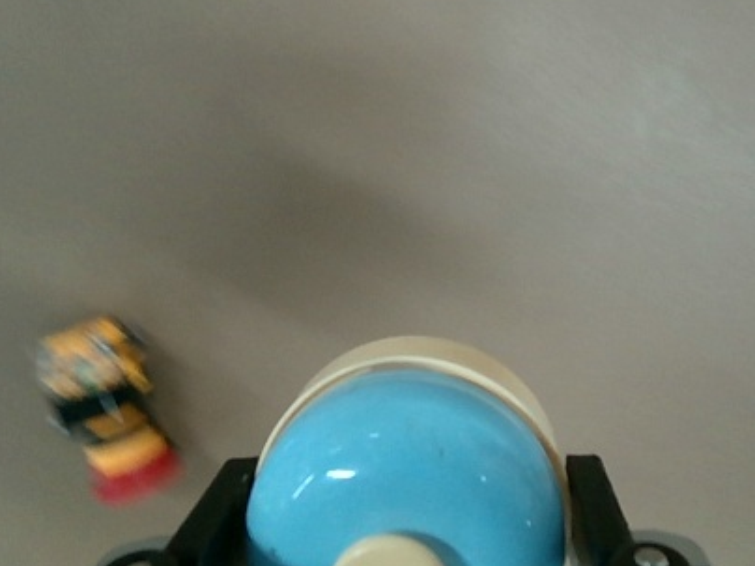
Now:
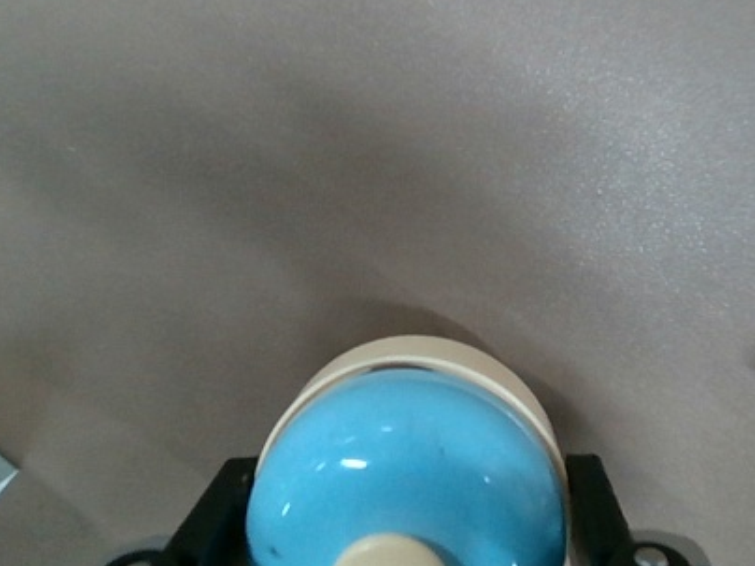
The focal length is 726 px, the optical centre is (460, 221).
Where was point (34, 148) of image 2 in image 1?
hidden
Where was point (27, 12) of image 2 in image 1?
[487, 341]
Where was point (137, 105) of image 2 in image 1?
[543, 375]
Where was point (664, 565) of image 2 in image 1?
on the gripper
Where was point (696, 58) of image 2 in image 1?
out of view
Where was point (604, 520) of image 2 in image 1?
on the gripper
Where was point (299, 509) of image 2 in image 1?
moved
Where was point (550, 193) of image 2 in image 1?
[742, 389]
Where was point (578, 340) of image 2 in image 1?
out of view
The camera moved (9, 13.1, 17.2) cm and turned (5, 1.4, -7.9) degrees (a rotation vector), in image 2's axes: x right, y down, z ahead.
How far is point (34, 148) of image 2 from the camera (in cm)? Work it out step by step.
Match in image 1: hidden, so can't triangulate
Depth by eye ≈ 16.1 cm
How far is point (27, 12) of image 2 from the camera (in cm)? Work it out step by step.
Match in image 1: (487, 341)
Lens distortion: small
With the camera's turn undone = (487, 341) rotated by (-5, -1.4, 7.9) degrees = (448, 408)
Shift in x = 448 - 27 = 421 px
Pixels from centre = 448 - 460 = -12 px
Depth = (focal length * move right - pixels from centre * move ahead) / shift = (726 * 9 - (-12) * 17.2) / 421 = (6534 - (-206.4)) / 421 = 6740.4 / 421 = 16.0 cm
